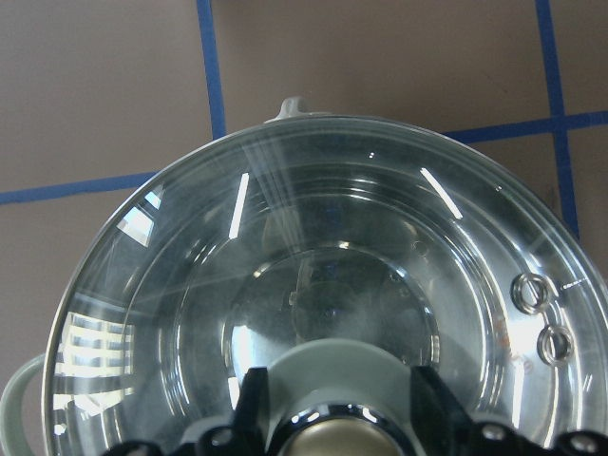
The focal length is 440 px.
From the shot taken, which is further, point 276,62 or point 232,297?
point 276,62

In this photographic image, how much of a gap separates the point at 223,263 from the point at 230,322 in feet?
0.11

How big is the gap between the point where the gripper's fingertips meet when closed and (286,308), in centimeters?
9.4

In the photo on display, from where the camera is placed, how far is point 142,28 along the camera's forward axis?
1.048ft

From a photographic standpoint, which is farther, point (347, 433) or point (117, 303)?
point (117, 303)

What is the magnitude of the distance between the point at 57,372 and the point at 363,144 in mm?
164

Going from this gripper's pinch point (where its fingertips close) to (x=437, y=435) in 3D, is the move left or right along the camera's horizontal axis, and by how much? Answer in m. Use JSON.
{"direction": "right", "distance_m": 0.026}

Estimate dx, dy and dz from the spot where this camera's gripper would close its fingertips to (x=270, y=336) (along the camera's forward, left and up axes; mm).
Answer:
(90, 33, -3)

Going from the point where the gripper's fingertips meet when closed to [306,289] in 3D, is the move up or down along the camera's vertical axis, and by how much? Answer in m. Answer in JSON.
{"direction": "up", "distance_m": 0.023}

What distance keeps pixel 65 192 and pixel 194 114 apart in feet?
0.37

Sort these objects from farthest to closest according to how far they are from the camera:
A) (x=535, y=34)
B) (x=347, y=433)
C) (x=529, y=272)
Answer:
(x=535, y=34)
(x=529, y=272)
(x=347, y=433)

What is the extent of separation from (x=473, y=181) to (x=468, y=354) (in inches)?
3.85

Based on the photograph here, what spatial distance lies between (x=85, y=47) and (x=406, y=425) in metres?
0.33

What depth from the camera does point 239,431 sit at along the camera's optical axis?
109 mm

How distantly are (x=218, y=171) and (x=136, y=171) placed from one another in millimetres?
148

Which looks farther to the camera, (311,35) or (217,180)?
(311,35)

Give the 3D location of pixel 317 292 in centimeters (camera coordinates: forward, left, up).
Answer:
(25.0, -0.5, -3.8)

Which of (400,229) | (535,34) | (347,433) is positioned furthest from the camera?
(535,34)

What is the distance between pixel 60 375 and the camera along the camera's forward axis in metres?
0.19

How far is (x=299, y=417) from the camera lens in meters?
0.13

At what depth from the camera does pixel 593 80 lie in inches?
12.05

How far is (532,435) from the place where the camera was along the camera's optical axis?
20.7 cm

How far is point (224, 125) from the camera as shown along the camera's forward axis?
317 millimetres

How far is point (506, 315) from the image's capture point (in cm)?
21.2

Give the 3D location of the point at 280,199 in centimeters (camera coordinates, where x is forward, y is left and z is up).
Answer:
(22.2, 1.5, 1.3)

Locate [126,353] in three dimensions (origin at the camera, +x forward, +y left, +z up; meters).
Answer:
(0.211, 0.088, -0.062)

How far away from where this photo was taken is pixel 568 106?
0.31 meters
